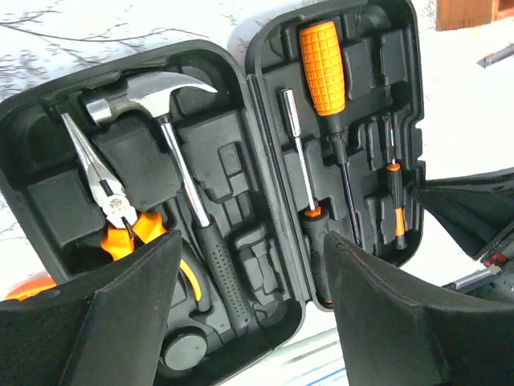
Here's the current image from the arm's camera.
how much further forward from the jaw tips to the hammer
A: 46 millimeters
B: 76 millimeters
B

aim check on the screwdriver near (322, 59), tolerance 40 millimeters
A: No
B: Yes
A

State whether the case near (236, 141) appears left or right of the gripper.
A: right
B: left
B

